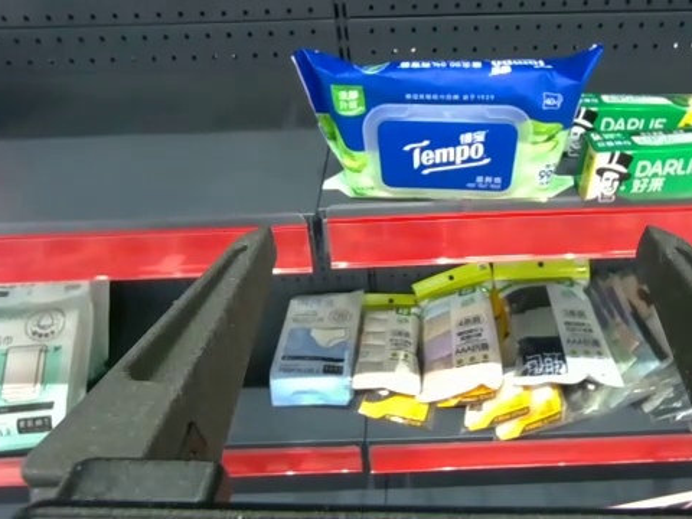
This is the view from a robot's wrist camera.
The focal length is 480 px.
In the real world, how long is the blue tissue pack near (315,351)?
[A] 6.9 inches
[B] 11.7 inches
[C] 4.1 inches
A
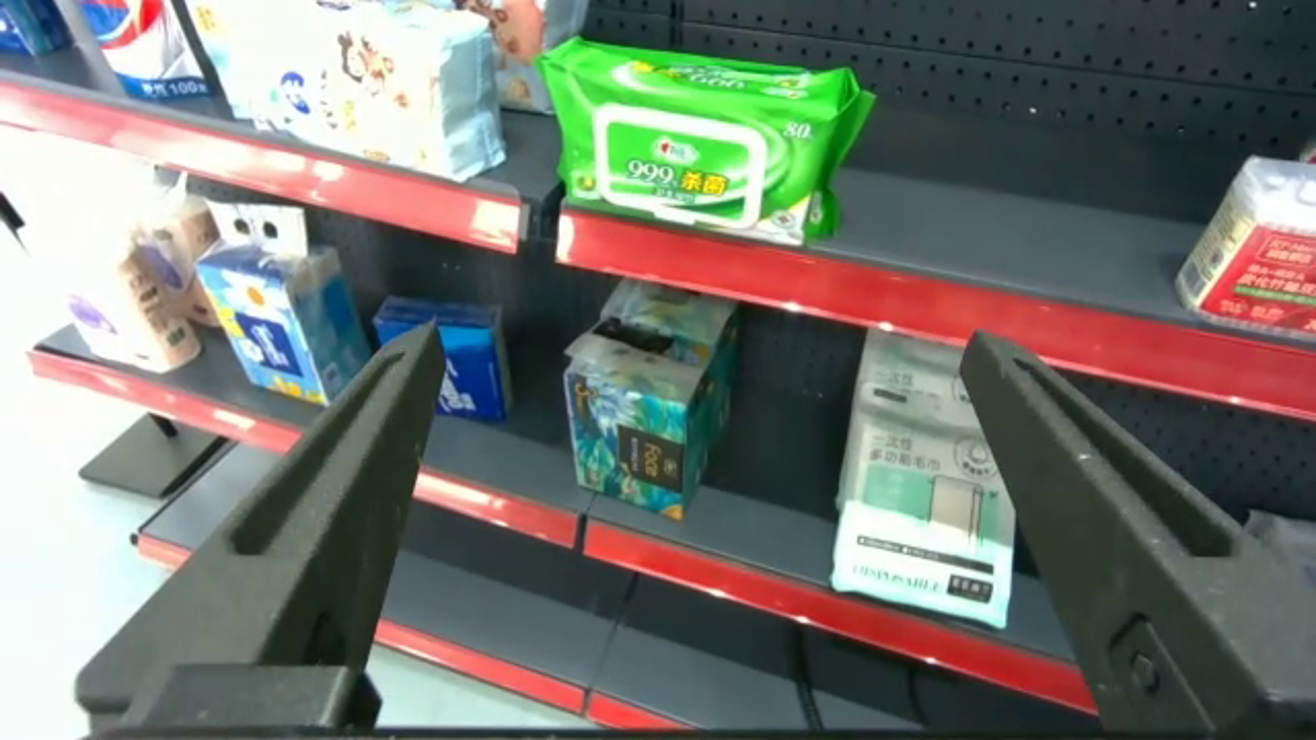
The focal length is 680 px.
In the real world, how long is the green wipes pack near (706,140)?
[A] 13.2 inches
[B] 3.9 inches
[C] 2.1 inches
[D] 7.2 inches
D
